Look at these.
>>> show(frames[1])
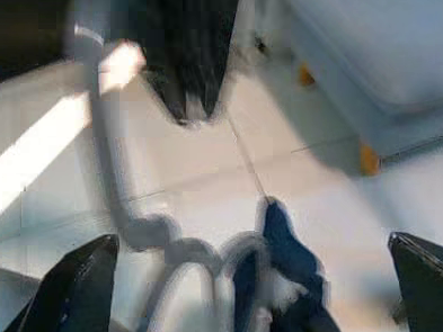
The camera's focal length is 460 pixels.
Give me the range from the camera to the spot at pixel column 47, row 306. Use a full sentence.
The range from the camera to the spot at pixel column 47, row 306 is 0.080 m.

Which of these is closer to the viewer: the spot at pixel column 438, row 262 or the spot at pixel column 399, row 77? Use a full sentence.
Looking at the spot at pixel column 438, row 262 and the spot at pixel column 399, row 77, the camera sits closer to the spot at pixel column 438, row 262.

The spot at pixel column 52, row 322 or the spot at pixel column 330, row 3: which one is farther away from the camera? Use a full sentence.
Ranking the spot at pixel column 52, row 322 and the spot at pixel column 330, row 3 by depth, the farther comes out as the spot at pixel column 330, row 3.

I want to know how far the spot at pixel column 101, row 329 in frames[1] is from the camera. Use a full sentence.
The camera depth at the spot at pixel column 101, row 329 in frames[1] is 0.094 m.

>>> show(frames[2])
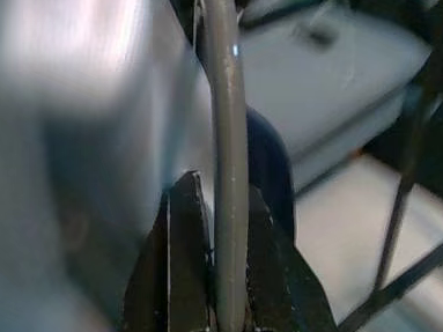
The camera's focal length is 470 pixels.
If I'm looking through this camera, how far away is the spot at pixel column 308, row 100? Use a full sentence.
Seen from the camera, the spot at pixel column 308, row 100 lies at a depth of 0.854 m.

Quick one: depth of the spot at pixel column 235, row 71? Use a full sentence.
The spot at pixel column 235, row 71 is at a depth of 0.067 m.

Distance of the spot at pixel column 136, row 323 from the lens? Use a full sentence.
The image puts the spot at pixel column 136, row 323 at a depth of 0.068 m.

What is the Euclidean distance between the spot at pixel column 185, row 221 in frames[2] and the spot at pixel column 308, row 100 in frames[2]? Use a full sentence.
Going straight from the spot at pixel column 185, row 221 in frames[2] to the spot at pixel column 308, row 100 in frames[2] covers 0.797 m.

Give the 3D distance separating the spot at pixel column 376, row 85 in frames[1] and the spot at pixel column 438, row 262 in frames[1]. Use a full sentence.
The straight-line distance between the spot at pixel column 376, row 85 in frames[1] and the spot at pixel column 438, row 262 in frames[1] is 0.742 m.

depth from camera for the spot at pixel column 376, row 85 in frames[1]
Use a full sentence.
From where the picture was taken, the spot at pixel column 376, row 85 in frames[1] is about 0.782 m away.

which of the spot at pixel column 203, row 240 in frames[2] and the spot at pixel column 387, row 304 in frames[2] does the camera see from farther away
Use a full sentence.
Comparing the spot at pixel column 387, row 304 in frames[2] and the spot at pixel column 203, row 240 in frames[2], the more distant object is the spot at pixel column 387, row 304 in frames[2].

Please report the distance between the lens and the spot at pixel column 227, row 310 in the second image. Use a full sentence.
From where the picture was taken, the spot at pixel column 227, row 310 in the second image is about 0.068 m away.

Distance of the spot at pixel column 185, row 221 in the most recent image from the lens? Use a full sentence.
Measured from the camera, the spot at pixel column 185, row 221 in the most recent image is 0.084 m away.

